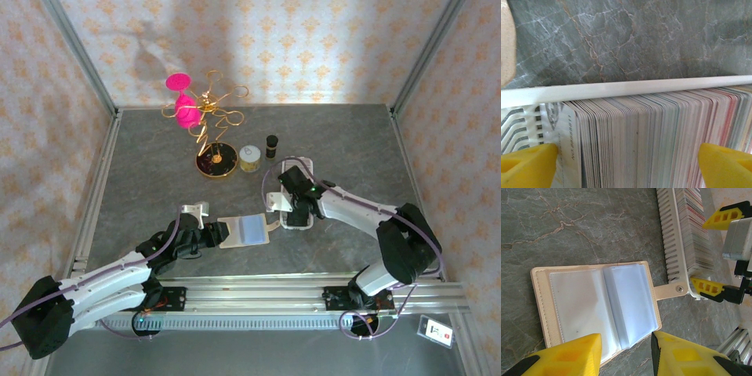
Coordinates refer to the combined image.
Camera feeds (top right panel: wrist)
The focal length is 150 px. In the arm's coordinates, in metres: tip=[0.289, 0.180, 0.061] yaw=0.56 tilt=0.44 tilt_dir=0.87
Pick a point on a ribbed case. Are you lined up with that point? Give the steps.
Ribbed case: pixel (618, 88)
Going straight down, the gripper lands at: (628, 150)
Gap right in the image ≈ -0.004 m
Gap up in the image ≈ 0.038 m
Image right, in the arm's axes = (cos(yaw), sin(yaw)) = (cos(0.56), sin(0.56)) = (0.847, 0.531)
Image up, in the arm's axes = (-sin(yaw), cos(yaw)) = (-0.531, 0.847)
Move = gap right · image right + gap up · image up = -0.004 · (0.847, 0.531) + 0.038 · (-0.531, 0.847) = (-0.024, 0.030) m
Goal = tip + move = (0.289, 0.180) + (-0.024, 0.030) = (0.265, 0.210) m
Length of the move = √((-0.024)² + 0.030²) = 0.038 m
Lined up (within 0.02 m)? 0.038 ≥ 0.02, so no
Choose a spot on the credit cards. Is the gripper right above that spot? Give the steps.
Credit cards: pixel (650, 133)
Going straight down, the gripper lands at: (628, 150)
Gap right in the image ≈ 0.008 m
Gap up in the image ≈ 0.015 m
Image right, in the arm's axes = (cos(yaw), sin(yaw)) = (cos(0.56), sin(0.56)) = (0.847, 0.531)
Image up, in the arm's axes = (-sin(yaw), cos(yaw)) = (-0.531, 0.847)
Move = gap right · image right + gap up · image up = 0.008 · (0.847, 0.531) + 0.015 · (-0.531, 0.847) = (-0.001, 0.017) m
Goal = tip + move = (0.289, 0.180) + (-0.001, 0.017) = (0.288, 0.197) m
Length of the move = √((-0.001)² + 0.017²) = 0.017 m
Lined up (within 0.02 m)? 0.017 < 0.02, so yes
